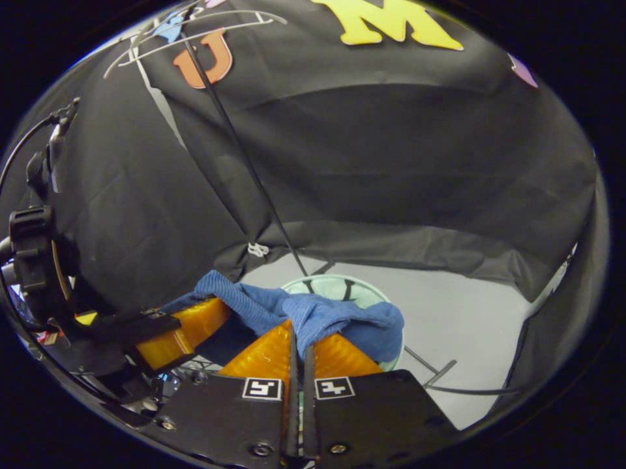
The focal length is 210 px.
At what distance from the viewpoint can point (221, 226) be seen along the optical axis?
101.6 cm

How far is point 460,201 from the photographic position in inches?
24.04

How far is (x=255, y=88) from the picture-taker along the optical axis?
19.22 inches

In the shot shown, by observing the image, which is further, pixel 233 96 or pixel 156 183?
pixel 156 183

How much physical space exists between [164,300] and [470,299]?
163.9 centimetres

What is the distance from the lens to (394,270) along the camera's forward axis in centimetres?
96.9

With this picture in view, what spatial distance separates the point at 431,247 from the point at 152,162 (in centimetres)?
133.1

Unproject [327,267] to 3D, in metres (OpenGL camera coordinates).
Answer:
(0.074, -0.194, -1.070)

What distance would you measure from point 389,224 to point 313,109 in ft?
1.900

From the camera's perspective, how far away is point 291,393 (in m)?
0.062

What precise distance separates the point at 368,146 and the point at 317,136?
161mm

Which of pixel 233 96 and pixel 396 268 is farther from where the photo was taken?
pixel 396 268

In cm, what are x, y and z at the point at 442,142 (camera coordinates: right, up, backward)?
(38.3, 30.5, -46.6)

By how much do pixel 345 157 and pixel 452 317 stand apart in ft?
2.732

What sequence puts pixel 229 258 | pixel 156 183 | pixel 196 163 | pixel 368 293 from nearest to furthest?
pixel 368 293
pixel 156 183
pixel 196 163
pixel 229 258

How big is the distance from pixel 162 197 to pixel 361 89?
92.1cm

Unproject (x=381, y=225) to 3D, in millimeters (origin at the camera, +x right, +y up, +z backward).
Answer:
(303, 48, -882)

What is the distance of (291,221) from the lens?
101.5cm

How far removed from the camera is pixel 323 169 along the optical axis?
698mm

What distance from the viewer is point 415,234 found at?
85.3 centimetres

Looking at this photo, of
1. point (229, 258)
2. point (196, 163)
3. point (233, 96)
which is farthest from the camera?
point (229, 258)

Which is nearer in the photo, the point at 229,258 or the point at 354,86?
the point at 354,86

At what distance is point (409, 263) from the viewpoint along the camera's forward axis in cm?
93.6
